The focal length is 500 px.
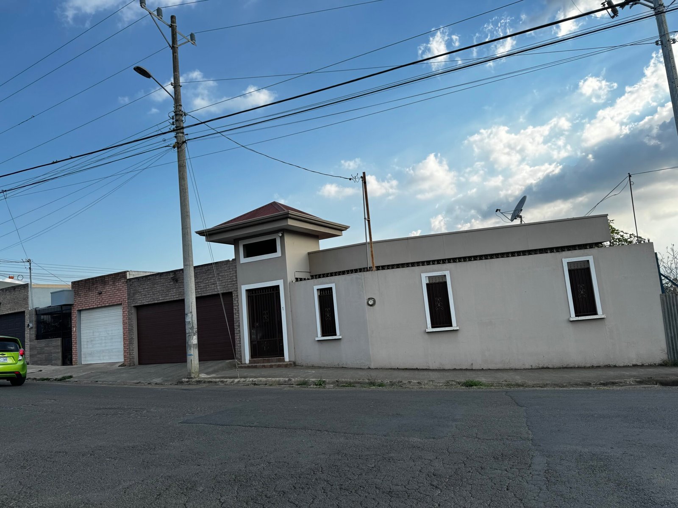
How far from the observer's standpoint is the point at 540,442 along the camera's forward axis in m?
5.49

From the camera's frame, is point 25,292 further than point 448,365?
Yes

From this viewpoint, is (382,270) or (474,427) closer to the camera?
(474,427)

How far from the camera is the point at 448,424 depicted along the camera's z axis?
256 inches

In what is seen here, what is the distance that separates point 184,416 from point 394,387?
4942 mm

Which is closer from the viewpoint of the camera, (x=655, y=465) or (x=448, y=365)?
(x=655, y=465)

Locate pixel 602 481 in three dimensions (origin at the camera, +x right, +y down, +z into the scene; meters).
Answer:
(2.24, 1.93, 4.21)

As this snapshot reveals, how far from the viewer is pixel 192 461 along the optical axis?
208 inches

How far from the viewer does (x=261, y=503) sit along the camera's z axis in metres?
4.03

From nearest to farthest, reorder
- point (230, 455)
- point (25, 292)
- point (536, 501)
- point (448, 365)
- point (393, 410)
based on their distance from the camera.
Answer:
point (536, 501), point (230, 455), point (393, 410), point (448, 365), point (25, 292)

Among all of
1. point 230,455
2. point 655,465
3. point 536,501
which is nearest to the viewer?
point 536,501

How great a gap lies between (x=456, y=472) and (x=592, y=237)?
12.9 m

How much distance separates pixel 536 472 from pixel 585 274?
31.4 feet

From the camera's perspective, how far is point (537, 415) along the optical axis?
6859mm

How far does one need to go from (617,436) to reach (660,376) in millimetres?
6260

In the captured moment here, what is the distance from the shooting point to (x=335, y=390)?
10469 mm

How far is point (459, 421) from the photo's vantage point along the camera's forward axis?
668cm

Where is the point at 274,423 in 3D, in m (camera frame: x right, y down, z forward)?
(-0.91, 2.40, 7.03)

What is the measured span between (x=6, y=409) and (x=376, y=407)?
697 cm

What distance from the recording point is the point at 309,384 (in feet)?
39.8

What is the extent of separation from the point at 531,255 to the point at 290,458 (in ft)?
32.3

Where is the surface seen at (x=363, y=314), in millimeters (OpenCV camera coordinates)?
(709, 1728, 14211)

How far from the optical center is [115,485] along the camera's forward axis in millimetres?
4648
